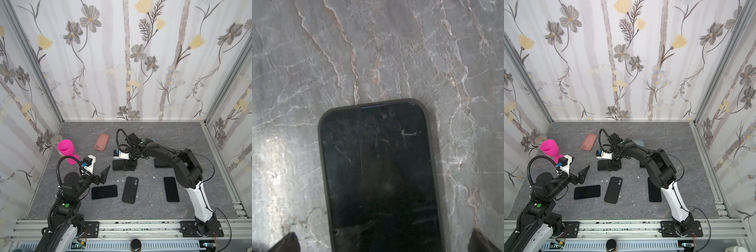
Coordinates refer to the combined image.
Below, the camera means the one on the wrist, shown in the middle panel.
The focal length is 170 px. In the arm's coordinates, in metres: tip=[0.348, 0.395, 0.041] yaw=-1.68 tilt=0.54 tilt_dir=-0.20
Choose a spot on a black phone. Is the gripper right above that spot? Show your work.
Black phone: at (380, 183)
Where the gripper would land: (379, 229)
Offset right in the image ≈ 0.001 m
Offset up in the image ≈ 0.028 m
Image right, in the arm's axes = (cos(yaw), sin(yaw)) = (cos(-1.68), sin(-1.68)) = (-0.109, -0.994)
Image up, in the arm's axes = (-sin(yaw), cos(yaw)) = (0.994, -0.109)
Move = offset right · image right + offset up · image up = 0.001 · (-0.109, -0.994) + 0.028 · (0.994, -0.109) = (0.028, -0.004) m
New position = tip + move = (0.348, 0.395) + (0.028, -0.004) = (0.376, 0.391) m
Length of the move = √(0.028² + (-0.004)²) = 0.028 m
Lined up (within 0.02 m)? 0.028 ≥ 0.02, so no
